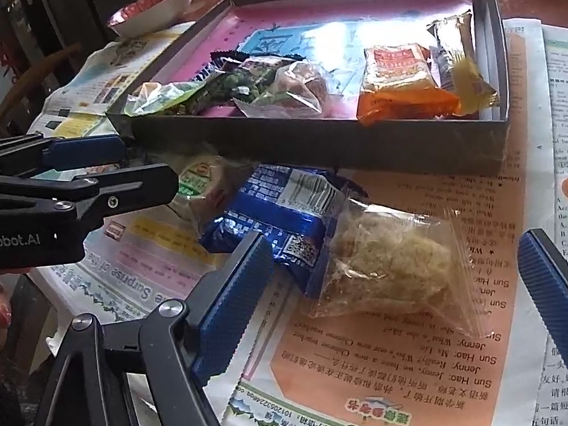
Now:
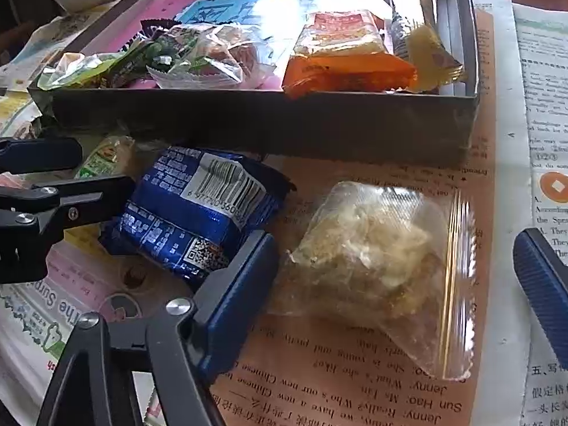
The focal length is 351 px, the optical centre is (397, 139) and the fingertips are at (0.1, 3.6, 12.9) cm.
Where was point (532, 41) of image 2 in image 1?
[559, 61]
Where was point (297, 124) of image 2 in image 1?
[366, 145]
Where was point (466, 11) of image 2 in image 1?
[500, 40]
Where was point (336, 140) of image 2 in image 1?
[398, 156]
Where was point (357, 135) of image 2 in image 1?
[415, 152]
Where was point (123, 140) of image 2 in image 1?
[215, 159]
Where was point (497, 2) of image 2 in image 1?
[528, 25]
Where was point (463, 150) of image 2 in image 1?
[500, 162]
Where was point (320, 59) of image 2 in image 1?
[384, 93]
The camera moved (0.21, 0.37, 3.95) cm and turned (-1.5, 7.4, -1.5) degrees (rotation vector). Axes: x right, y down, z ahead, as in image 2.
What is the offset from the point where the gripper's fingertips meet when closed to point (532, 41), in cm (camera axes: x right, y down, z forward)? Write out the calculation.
Match in image 1: (559, 61)
Lens distortion: too large to triangulate
Estimated depth ≈ 24.1 cm
Right of the camera ≈ 10.1 cm
Down from the camera ≈ -7.3 cm
Offset = (right, down, depth) - fingertips = (10.1, -7.3, 24.1) - (0.1, 3.6, 12.9) = (10.0, -10.9, 11.2) cm
If I closed now, would that point be between the fingertips? no
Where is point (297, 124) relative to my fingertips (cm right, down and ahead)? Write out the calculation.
Match in image 1: (366, 145)
Lens distortion: too large to triangulate
Estimated depth ≈ 14.2 cm
Right of the camera = (x - centre x) × depth / focal length = (297 - 397) × 14.2 / 351 = -4.0 cm
Down from the camera = (y - centre y) × depth / focal length = (124 - 139) × 14.2 / 351 = -0.6 cm
Offset = (right, down, depth) - fingertips = (-4.0, -0.6, 14.2) - (0.1, 3.6, 12.9) = (-4.1, -4.2, 1.3) cm
If I closed now, would that point be between the fingertips? no
